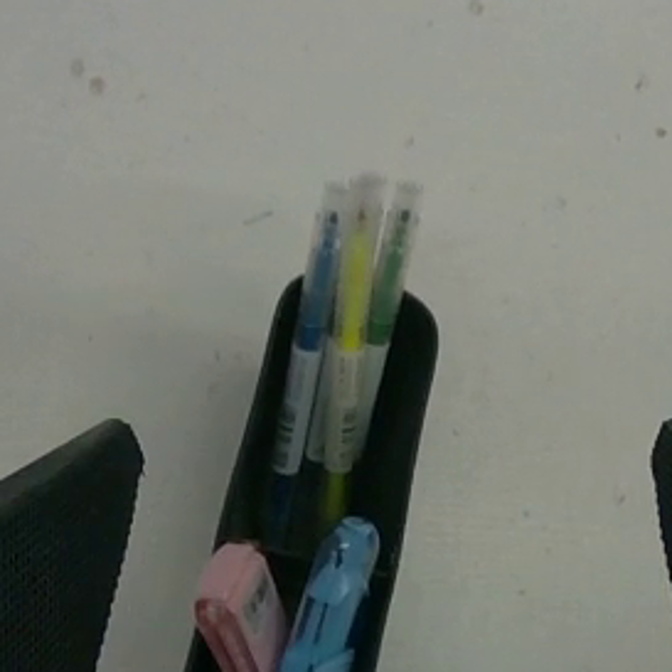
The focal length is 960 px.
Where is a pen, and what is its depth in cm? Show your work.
Location: (316, 296)
Endpoints: (273, 543), (336, 184)
Span in the image = √((336 − 273)² + (543 − 184)²) = 364 px
Actual span ≈ 10.4 cm
Distance from the camera = focal length × actual span / span in the image = 960 × 10.4 / 364 = 27.4 cm
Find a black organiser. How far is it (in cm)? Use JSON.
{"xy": [382, 481], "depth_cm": 30.9}
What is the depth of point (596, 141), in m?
0.459
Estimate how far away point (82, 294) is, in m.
0.369
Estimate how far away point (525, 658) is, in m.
0.376
